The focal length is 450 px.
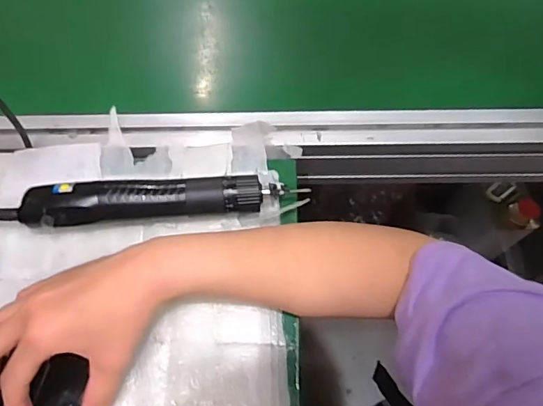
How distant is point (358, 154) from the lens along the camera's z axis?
0.457m

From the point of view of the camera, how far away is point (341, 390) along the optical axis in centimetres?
106.0

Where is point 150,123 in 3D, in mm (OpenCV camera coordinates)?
(-123, -81, 460)

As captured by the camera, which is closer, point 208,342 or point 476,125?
point 208,342

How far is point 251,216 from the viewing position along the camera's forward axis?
40.5cm

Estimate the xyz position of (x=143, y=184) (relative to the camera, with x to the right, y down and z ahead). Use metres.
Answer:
(-0.106, -0.016, 0.377)

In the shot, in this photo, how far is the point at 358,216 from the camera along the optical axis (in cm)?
108.0

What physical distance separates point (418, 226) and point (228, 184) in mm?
756

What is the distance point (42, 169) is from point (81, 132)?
0.063 m

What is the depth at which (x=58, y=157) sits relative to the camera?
423 mm

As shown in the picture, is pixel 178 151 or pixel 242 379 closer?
pixel 242 379

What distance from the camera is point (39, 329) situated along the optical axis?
0.964 ft

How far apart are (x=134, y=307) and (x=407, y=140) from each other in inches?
12.03

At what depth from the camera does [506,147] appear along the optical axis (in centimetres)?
47.0

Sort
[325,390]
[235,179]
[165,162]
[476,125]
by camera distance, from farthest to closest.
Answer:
[325,390], [476,125], [165,162], [235,179]

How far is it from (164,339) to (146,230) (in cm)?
9.5

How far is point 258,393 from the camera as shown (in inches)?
13.36

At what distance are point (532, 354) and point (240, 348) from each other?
0.205m

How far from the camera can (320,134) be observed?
1.462 feet

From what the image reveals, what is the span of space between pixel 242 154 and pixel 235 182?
0.055 m

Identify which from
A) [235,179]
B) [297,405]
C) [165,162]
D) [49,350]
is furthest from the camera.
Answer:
[165,162]

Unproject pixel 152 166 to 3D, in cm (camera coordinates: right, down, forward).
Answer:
(-11.1, -3.4, 42.3)

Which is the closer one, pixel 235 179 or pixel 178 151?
pixel 235 179
